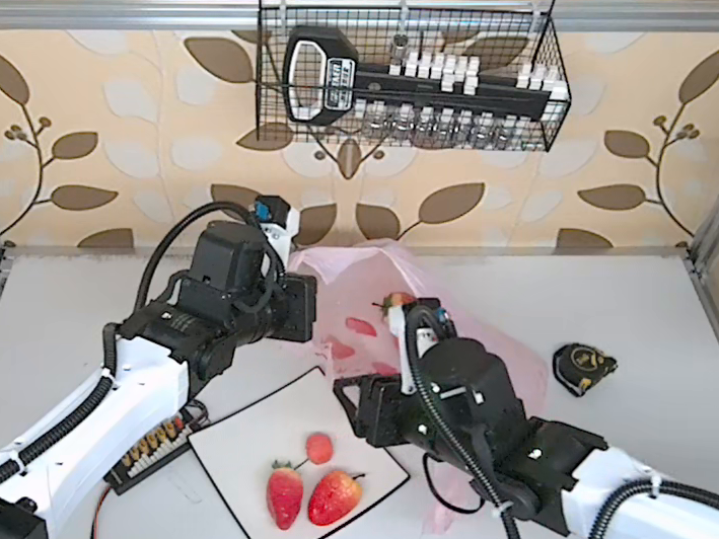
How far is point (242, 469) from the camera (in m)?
0.963
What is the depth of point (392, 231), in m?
1.248
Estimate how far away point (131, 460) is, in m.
0.976
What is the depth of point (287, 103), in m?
0.892
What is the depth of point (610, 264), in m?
1.235
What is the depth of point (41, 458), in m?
0.495
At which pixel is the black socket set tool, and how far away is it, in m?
(325, 75), 0.856 m
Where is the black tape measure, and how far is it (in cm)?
(578, 366), 104.5 cm
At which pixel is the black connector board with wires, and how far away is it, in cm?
(169, 442), 99.7 cm
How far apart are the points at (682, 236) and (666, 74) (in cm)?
33.0
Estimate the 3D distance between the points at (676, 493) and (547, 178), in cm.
73.0
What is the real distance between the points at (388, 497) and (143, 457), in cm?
32.4
